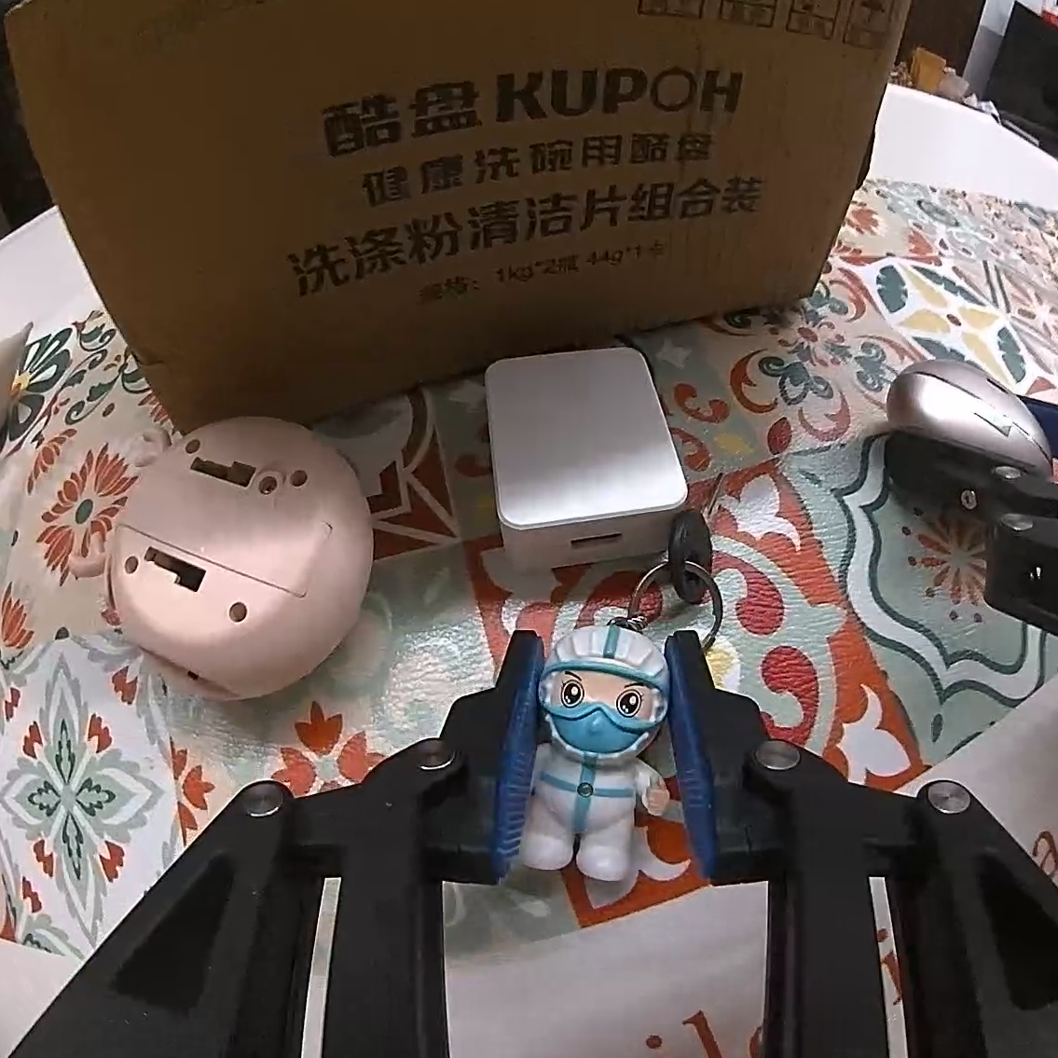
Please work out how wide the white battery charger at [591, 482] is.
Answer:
roughly 4.3 cm
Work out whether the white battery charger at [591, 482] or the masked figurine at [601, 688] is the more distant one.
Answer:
the white battery charger
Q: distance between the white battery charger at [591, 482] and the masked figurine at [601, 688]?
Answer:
roughly 4.8 cm
